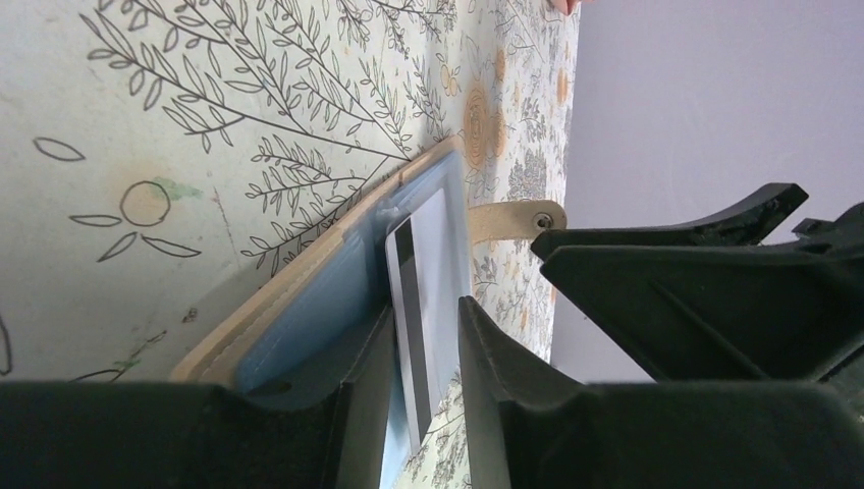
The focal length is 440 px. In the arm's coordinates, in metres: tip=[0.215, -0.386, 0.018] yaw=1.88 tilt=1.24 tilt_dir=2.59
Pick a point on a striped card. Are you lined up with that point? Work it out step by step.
Striped card: pixel (433, 255)
Spot straight below the gripper: (414, 302)
Offset right in the image: about 0.021 m
Offset up in the image: about 0.012 m
Image right, in the arm's axes = (cos(yaw), sin(yaw)) = (cos(1.88), sin(1.88)) = (-0.304, 0.953)
Image up, in the arm's axes = (-sin(yaw), cos(yaw)) = (-0.953, -0.304)
Move = offset right * image right + offset up * image up = 0.021 * (-0.304, 0.953) + 0.012 * (-0.953, -0.304) = (-0.018, 0.016) m
Target = tip + move = (0.215, -0.386) + (-0.018, 0.016) = (0.197, -0.370) m
Distance to move = sqrt((-0.018)^2 + 0.016^2) = 0.024 m
Lined up (within 0.02 m)? 0.024 >= 0.02, so no
